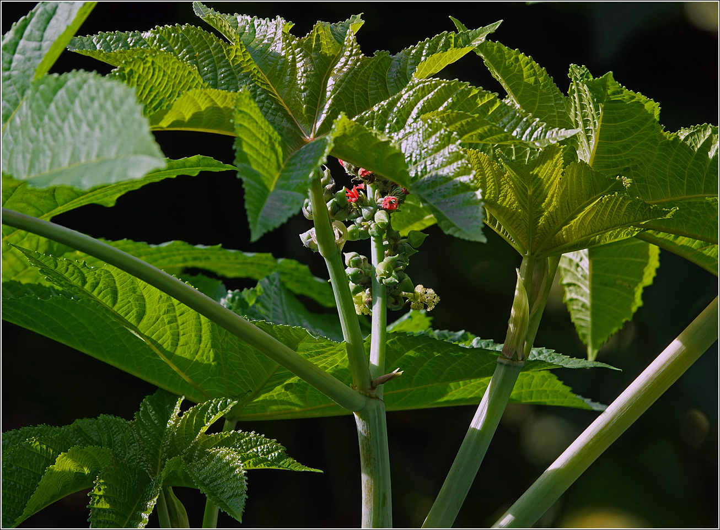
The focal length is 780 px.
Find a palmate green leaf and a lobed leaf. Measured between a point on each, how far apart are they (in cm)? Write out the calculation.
Palmate green leaf: at (219, 351), depth ≈ 49.7 cm
Lobed leaf: at (651, 161), depth ≈ 46.2 cm
Gap in the image plane ≈ 28.7 cm
Depth gap = 49.7 - 46.2 = 3.5 cm
Total distance = √(gap in the image plane² + depth gap²) = √(28.7² + 3.5²) = 28.9 cm
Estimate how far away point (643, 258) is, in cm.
61.3
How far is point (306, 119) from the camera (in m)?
0.425
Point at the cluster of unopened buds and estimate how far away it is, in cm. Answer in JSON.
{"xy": [376, 230], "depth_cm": 44.7}
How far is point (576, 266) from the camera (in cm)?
63.6
